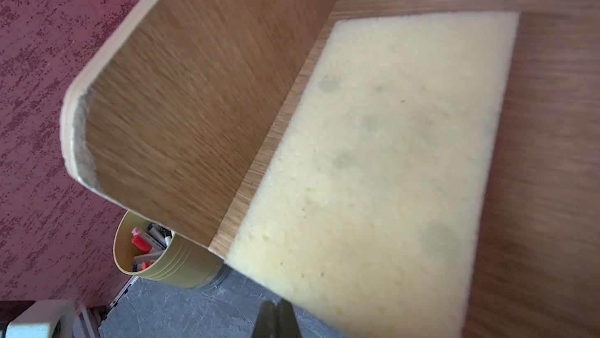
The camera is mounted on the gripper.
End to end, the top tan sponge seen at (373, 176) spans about 11.5 cm.
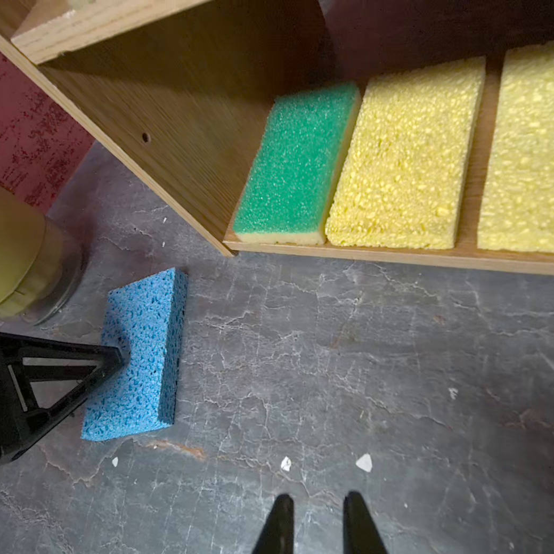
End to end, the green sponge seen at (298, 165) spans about 11.7 cm.
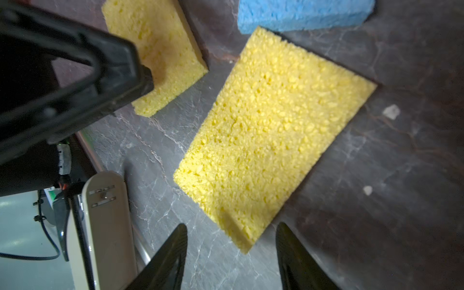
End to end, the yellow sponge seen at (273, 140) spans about 12.0 cm.
